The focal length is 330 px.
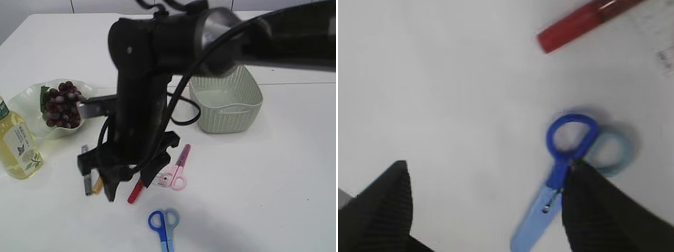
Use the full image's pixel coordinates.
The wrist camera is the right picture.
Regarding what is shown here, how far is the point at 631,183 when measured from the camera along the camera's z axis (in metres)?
0.224

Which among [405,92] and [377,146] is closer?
[405,92]

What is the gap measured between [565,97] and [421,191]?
134 mm

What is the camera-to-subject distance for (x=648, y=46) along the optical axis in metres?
0.172

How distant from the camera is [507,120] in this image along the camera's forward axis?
220 mm

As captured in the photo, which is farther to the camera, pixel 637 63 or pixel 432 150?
pixel 432 150

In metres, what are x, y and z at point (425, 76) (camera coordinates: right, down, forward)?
(-0.054, -0.033, 0.218)

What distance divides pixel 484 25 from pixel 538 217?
0.137 meters

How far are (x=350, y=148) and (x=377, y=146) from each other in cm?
2.4

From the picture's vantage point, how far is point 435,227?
27.4cm

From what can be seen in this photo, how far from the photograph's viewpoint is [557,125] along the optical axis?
0.208 metres

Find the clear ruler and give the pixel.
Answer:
[666, 30]

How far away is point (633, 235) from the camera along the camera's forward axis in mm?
76

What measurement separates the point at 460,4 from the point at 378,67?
0.244 ft

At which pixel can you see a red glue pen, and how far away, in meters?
(609, 6), 0.168 meters

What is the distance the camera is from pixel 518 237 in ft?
0.834

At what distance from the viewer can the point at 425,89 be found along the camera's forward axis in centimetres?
22.2

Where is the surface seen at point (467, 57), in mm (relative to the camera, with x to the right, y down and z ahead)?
(-25, -43, 206)

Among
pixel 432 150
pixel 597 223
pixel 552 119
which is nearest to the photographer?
pixel 597 223
